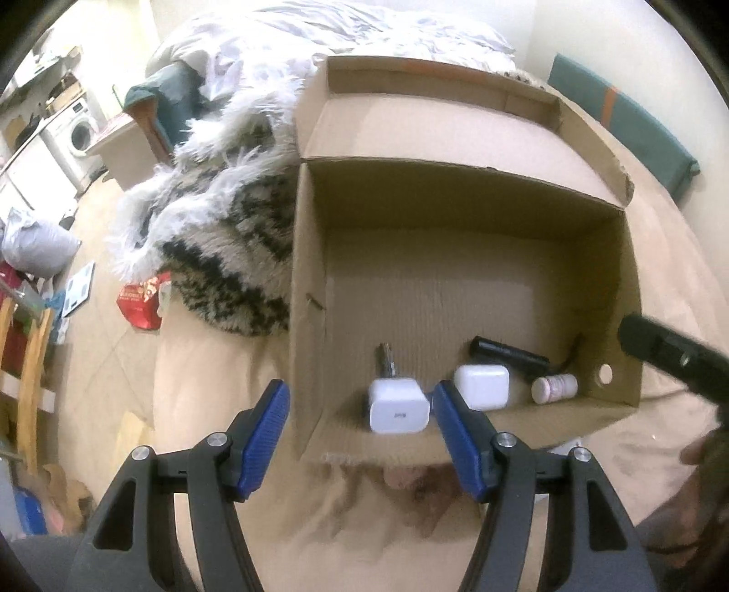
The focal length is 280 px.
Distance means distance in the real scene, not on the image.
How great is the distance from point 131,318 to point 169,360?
77.0 cm

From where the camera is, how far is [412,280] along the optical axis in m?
0.25

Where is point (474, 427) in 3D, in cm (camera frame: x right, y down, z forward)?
(3.6, 3.8, 8.0)

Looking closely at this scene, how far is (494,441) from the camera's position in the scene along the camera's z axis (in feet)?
0.23

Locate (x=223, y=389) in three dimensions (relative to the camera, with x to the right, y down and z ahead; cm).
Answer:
(-13.2, 7.7, 23.8)

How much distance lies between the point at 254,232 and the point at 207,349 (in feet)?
0.43

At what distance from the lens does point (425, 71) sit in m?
0.22

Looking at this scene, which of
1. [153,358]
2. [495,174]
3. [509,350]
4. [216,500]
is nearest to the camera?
[216,500]

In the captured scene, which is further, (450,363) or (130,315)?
(130,315)

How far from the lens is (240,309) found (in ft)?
0.84

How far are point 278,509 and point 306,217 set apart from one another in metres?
0.23

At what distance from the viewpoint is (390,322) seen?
25.0 cm

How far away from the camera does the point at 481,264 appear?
0.26 meters

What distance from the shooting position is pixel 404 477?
20.2 cm

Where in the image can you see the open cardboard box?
(310,255)

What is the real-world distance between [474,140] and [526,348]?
0.20 metres

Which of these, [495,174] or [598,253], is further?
[598,253]

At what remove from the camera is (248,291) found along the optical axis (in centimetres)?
22.8
